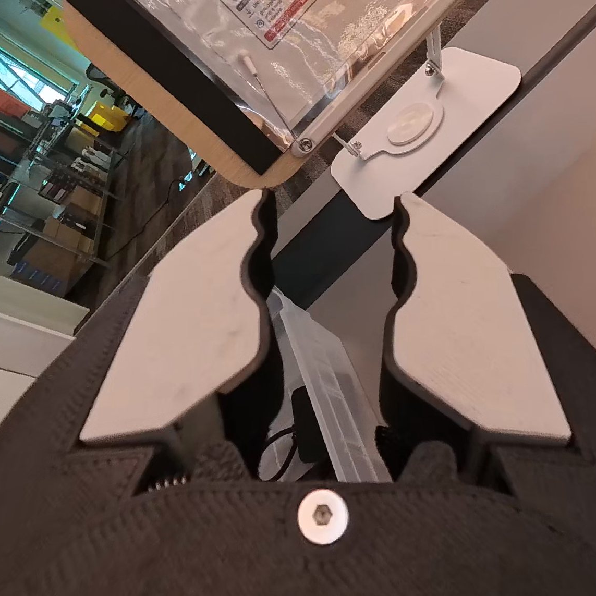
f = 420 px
The actual distance between pixel x=526, y=298 and pixel x=546, y=371 is close to 19 mm.
The estimated distance from pixel x=453, y=175 to pixel x=363, y=467 is 282 mm.
The estimated distance from pixel x=2, y=116 to pixel x=381, y=189 is 4935 mm.
The z-distance from the camera to pixel x=546, y=371 is 71 mm.
Pixel x=381, y=189 has a depth from the camera of 463 mm.
The camera sees pixel x=526, y=298 at a depth of 84 mm.
Comparing pixel x=363, y=467 and pixel x=453, y=175, the smaller distance from the camera belongs to pixel x=363, y=467.
The image puts pixel x=2, y=116 at a depth of 4082 mm.
